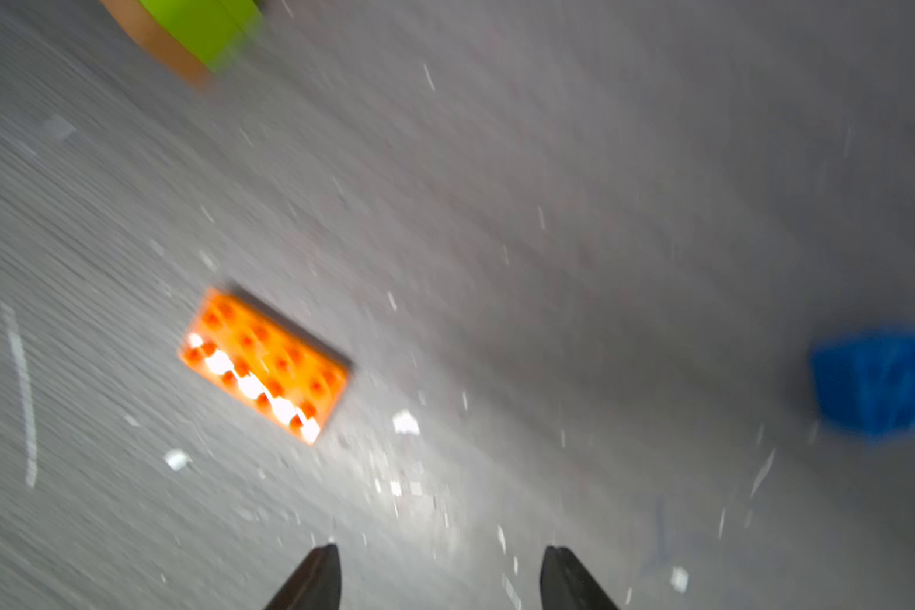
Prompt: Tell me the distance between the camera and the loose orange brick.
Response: 16.0 centimeters

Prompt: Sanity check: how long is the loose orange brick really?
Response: 6.7 centimeters

